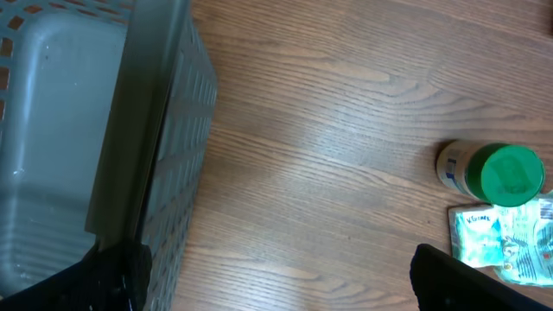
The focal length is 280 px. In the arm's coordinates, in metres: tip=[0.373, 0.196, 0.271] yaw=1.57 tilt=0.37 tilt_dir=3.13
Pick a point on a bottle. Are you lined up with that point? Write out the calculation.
Bottle: at (494, 171)
Spot straight below the gripper: (275, 163)
Error right in the picture ≈ 0.225 m
Error up in the picture ≈ 0.004 m
Picture right, in the arm's axes = (cos(yaw), sin(yaw)) = (cos(1.57), sin(1.57)) = (0.001, 1.000)
Picture up, in the arm's axes = (-sin(yaw), cos(yaw)) = (-1.000, 0.001)
Move = error right × picture right + error up × picture up = 0.225 × (0.001, 1.000) + 0.004 × (-1.000, 0.001) = (-0.004, 0.225) m
New position = tip + move = (0.373, 0.196) + (-0.004, 0.225) = (0.369, 0.421) m
Length of the move = √((-0.004)² + 0.225²) = 0.225 m
Lined up (within 0.02 m)? 0.225 ≥ 0.02, so no
